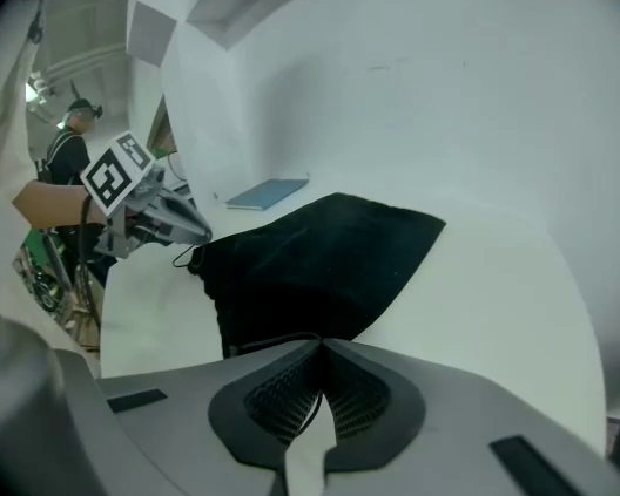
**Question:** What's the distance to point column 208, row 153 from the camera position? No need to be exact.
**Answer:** 23 inches.

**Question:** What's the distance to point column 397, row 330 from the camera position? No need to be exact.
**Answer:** 6 inches.

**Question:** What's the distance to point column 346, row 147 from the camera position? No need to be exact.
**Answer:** 16 inches.

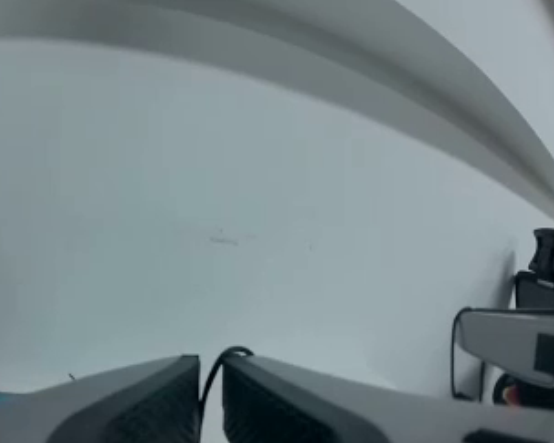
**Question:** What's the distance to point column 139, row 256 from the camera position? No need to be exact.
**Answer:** 14 inches.

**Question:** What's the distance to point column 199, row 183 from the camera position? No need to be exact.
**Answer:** 15 inches.

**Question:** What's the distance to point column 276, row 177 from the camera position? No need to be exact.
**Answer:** 17 inches.

